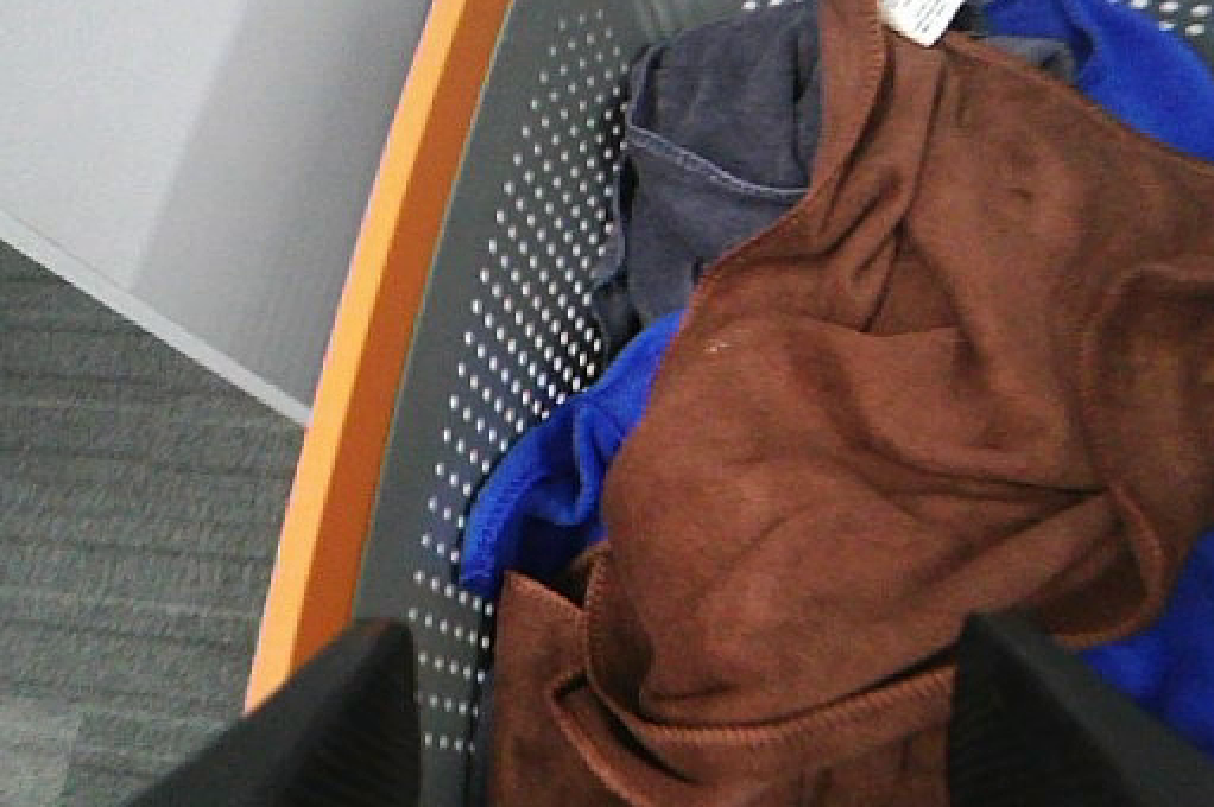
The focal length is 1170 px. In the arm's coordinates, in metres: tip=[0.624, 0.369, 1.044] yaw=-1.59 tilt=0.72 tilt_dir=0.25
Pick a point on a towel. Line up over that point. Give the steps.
Towel: pixel (922, 468)
Going straight down, the gripper lands at: (825, 751)
Offset right in the picture ≈ 0.027 m
Offset up in the picture ≈ 0.081 m
Picture right, in the arm's axes = (cos(yaw), sin(yaw)) = (cos(-1.59), sin(-1.59)) = (-0.019, -1.000)
Picture up, in the arm's axes = (-sin(yaw), cos(yaw)) = (1.000, -0.019)
Move = offset right × picture right + offset up × picture up = 0.027 × (-0.019, -1.000) + 0.081 × (1.000, -0.019) = (0.080, -0.029) m
Target = tip + move = (0.624, 0.369) + (0.080, -0.029) = (0.704, 0.340) m
Length of the move = √(0.080² + (-0.029)²) = 0.085 m
Already lined up (within 0.02 m)? 0.085 ≥ 0.02, so no
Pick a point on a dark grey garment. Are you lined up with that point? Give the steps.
Dark grey garment: pixel (721, 138)
Going straight down, the gripper lands at: (825, 751)
Offset right in the picture ≈ -0.035 m
Offset up in the picture ≈ 0.204 m
Picture right, in the arm's axes = (cos(yaw), sin(yaw)) = (cos(-1.59), sin(-1.59)) = (-0.019, -1.000)
Picture up, in the arm's axes = (-sin(yaw), cos(yaw)) = (1.000, -0.019)
Move = offset right × picture right + offset up × picture up = -0.035 × (-0.019, -1.000) + 0.204 × (1.000, -0.019) = (0.205, 0.031) m
Target = tip + move = (0.624, 0.369) + (0.205, 0.031) = (0.829, 0.400) m
Length of the move = √(0.205² + 0.031²) = 0.207 m
Lined up (within 0.02 m)? 0.207 ≥ 0.02, so no
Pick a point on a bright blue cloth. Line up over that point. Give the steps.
Bright blue cloth: pixel (1127, 70)
Going straight down, the gripper lands at: (825, 751)
Offset right in the picture ≈ 0.105 m
Offset up in the picture ≈ 0.232 m
Picture right, in the arm's axes = (cos(yaw), sin(yaw)) = (cos(-1.59), sin(-1.59)) = (-0.019, -1.000)
Picture up, in the arm's axes = (-sin(yaw), cos(yaw)) = (1.000, -0.019)
Move = offset right × picture right + offset up × picture up = 0.105 × (-0.019, -1.000) + 0.232 × (1.000, -0.019) = (0.230, -0.109) m
Target = tip + move = (0.624, 0.369) + (0.230, -0.109) = (0.854, 0.260) m
Length of the move = √(0.230² + (-0.109)²) = 0.255 m
Already lined up (within 0.02 m)? 0.255 ≥ 0.02, so no
